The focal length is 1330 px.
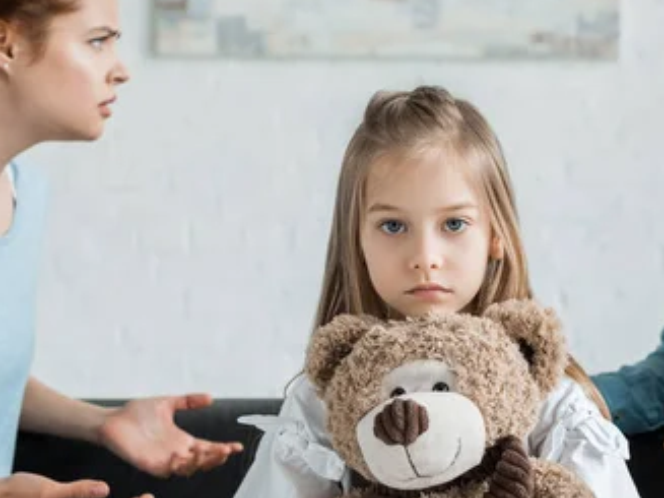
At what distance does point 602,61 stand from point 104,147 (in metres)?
1.27

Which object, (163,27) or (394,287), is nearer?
(394,287)

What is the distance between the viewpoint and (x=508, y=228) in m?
1.56

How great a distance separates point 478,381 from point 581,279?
207 centimetres

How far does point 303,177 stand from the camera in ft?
11.1

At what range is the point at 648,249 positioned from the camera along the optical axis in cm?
334

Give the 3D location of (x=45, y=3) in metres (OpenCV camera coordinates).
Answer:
(-0.39, -0.33, 1.83)

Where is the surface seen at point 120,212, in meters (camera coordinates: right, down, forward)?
(-0.53, -0.09, 3.41)

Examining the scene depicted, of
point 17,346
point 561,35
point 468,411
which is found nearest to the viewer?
point 468,411

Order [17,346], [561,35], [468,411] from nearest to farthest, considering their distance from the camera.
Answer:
[468,411]
[17,346]
[561,35]

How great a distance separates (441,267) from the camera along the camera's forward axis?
1.49m

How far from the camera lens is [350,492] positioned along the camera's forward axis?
146 centimetres

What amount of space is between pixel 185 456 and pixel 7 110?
1.75 feet

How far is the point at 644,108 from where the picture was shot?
333cm

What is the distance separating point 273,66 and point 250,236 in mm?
435

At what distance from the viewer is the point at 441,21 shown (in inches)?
131

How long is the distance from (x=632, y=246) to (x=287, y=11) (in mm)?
1059

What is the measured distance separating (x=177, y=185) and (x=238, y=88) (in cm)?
29

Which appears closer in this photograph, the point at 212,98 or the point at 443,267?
the point at 443,267

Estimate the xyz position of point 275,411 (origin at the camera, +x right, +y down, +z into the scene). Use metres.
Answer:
(-0.08, 0.24, 2.00)

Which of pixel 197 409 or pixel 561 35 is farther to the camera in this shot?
pixel 561 35

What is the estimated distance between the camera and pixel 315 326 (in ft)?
5.38

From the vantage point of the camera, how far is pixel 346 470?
151 cm
